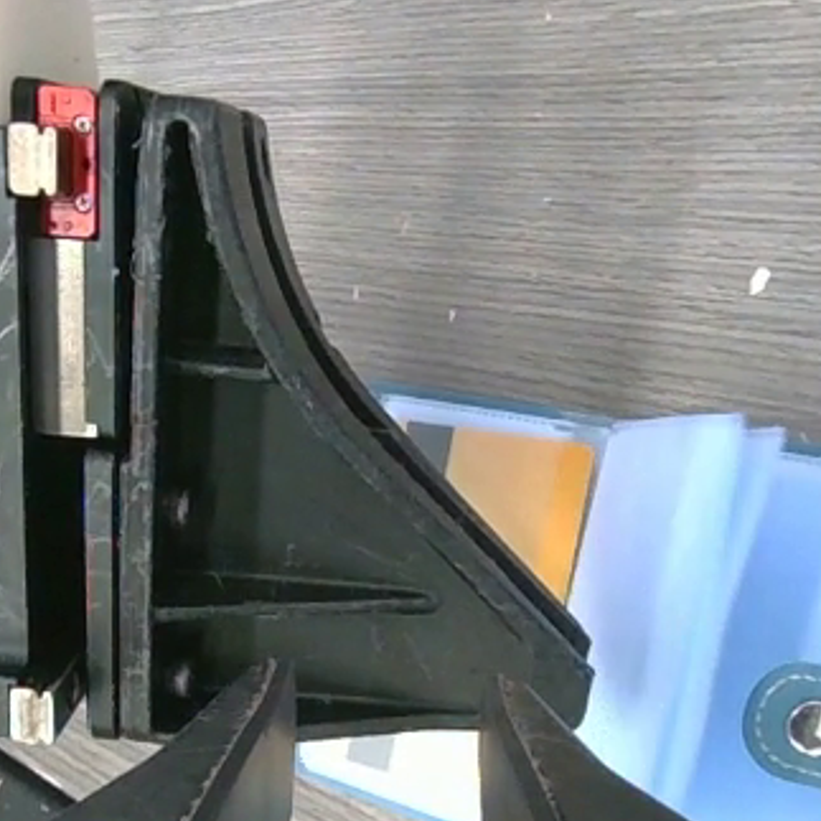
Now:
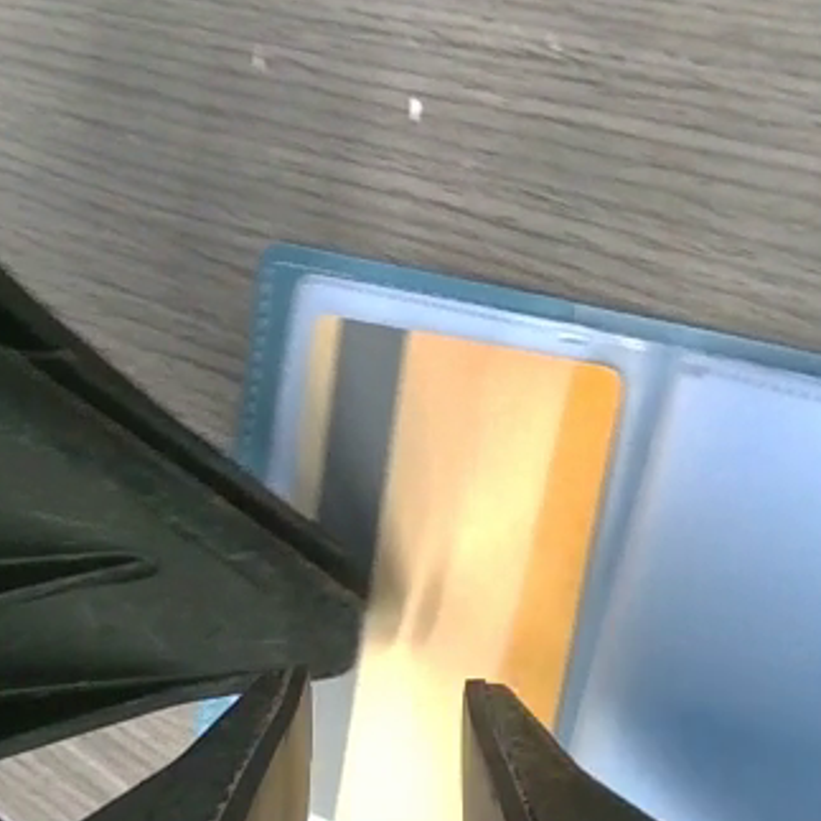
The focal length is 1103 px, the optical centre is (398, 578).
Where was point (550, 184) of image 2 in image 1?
[532, 350]
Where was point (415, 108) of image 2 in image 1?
[452, 314]
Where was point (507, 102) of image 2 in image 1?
[506, 307]
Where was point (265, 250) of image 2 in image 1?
hidden
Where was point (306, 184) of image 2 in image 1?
[384, 363]
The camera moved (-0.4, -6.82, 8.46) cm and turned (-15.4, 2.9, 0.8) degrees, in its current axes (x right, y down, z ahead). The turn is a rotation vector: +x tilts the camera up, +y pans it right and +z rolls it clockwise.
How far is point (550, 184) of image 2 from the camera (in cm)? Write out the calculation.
Match in image 1: (532, 350)
Lens distortion: small
With the camera's turn undone = (532, 350) rotated by (15.4, -2.9, -0.8) degrees = (480, 14)
Disparity in y = 14 - 184 = -170 px
Pixels from centre = 14 - 578 = -564 px
Depth = (focal length * move down - pixels from centre * move ahead) / disparity = (1103 * (-6.82) - (-564) * 8.46) / (-170) = (-7522.46 - (-4771.44)) / (-170) = -2751.02 / (-170) = 16.2 cm
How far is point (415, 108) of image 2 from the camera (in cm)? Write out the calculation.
Match in image 1: (452, 314)
Lens distortion: small
With the camera's turn undone = (452, 314) rotated by (15.4, -2.9, -0.8) degrees = (392, -30)
Disparity in y = -30 - 108 = -138 px
Pixels from centre = -30 - 578 = -608 px
Depth = (focal length * move down - pixels from centre * move ahead) / disparity = (1103 * (-6.82) - (-608) * 8.46) / (-138) = (-7522.46 - (-5143.68)) / (-138) = -2378.78 / (-138) = 17.2 cm
